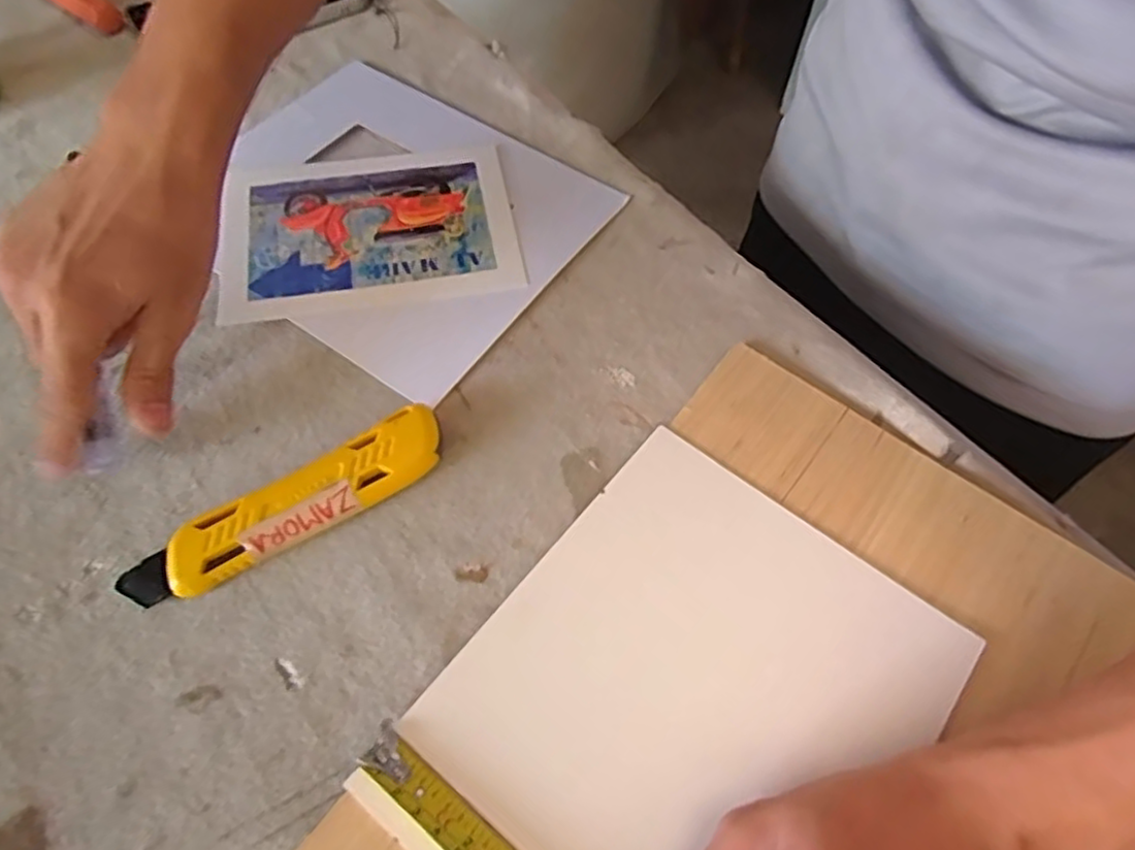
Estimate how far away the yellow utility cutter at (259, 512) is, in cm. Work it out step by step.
Opposite edges: (125, 597), (440, 430)
True size across the view ≈ 15.9 cm
Apparent size = √((440 − 125)² + (597 − 430)²) = 357 px
Focal length ≈ 690 px
Distance = focal length × true size / apparent size = 690 × 15.9 / 357 = 30.7 cm
